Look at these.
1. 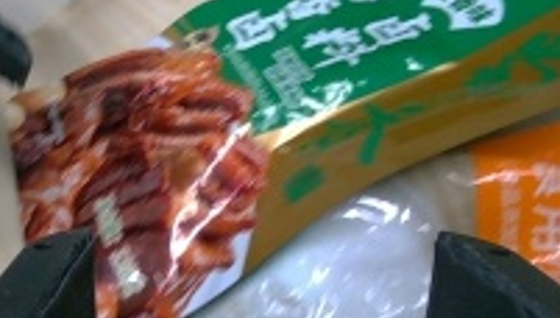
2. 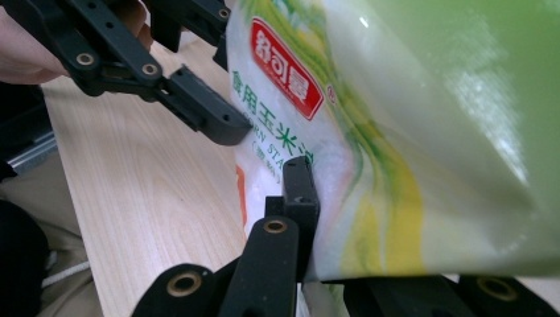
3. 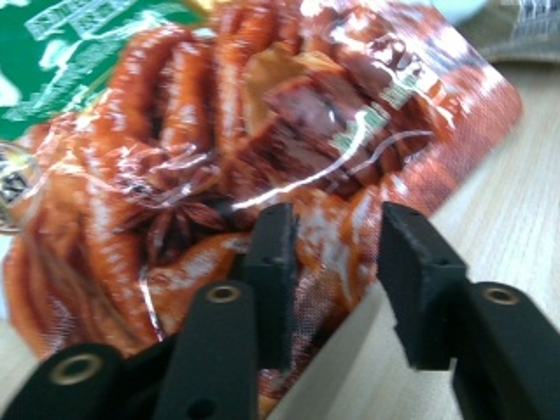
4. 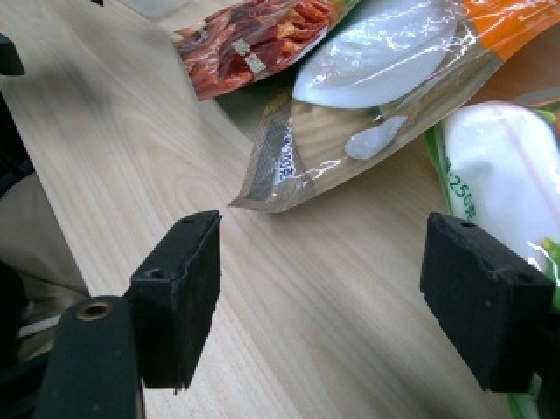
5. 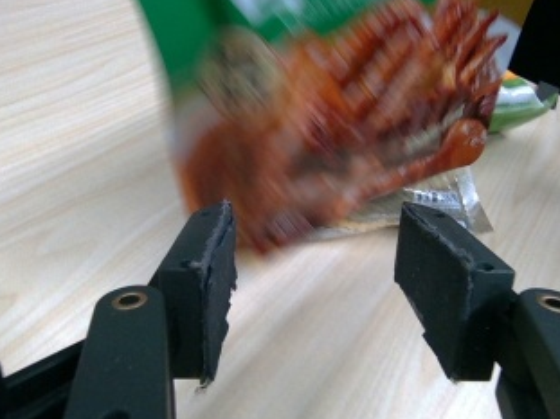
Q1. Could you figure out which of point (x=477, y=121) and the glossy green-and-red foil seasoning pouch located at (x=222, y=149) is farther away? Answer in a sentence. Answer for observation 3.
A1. My answer is point (x=477, y=121).

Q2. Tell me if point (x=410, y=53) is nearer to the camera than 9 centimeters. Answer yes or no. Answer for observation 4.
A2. no

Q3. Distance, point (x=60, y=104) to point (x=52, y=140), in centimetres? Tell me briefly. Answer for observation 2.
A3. About 111.8 centimeters apart.

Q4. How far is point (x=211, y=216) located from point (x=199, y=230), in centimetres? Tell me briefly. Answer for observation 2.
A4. About 1.4 centimeters, straight-line.

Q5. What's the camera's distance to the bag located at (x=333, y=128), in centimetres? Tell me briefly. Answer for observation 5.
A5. Approximately 15.9 centimeters.

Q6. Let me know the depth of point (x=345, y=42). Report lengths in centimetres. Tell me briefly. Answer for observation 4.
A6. Roughly 18.3 centimeters from the viewpoint.

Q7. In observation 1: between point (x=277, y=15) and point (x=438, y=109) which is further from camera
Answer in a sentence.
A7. I think point (x=277, y=15).

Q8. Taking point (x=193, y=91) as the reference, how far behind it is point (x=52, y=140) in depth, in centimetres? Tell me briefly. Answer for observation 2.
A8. 105.2 centimeters farther.

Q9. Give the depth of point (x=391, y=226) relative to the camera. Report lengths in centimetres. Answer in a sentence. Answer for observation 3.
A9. The camera is 8.3 centimeters from point (x=391, y=226).

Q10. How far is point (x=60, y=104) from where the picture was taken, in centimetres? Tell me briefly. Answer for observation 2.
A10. 30.5 centimeters or so.

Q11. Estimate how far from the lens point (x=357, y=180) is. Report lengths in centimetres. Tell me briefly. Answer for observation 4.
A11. 18.2 centimeters.

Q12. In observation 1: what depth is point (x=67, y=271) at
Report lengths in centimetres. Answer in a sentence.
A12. It's about 8.1 centimeters away.

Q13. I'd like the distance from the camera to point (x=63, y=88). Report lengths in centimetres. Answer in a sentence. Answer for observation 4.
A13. I'd estimate 30.9 centimeters.

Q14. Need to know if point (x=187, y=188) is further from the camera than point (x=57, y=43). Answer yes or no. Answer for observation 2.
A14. yes

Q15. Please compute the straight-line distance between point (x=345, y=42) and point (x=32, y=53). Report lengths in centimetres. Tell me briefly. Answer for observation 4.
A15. About 33.3 centimeters apart.

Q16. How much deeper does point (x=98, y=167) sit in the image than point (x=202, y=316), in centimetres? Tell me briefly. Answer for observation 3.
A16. Just about 3.3 centimeters.

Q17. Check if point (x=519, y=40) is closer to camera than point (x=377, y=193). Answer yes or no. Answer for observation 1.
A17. no

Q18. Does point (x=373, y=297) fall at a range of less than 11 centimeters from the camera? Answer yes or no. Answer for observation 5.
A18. no

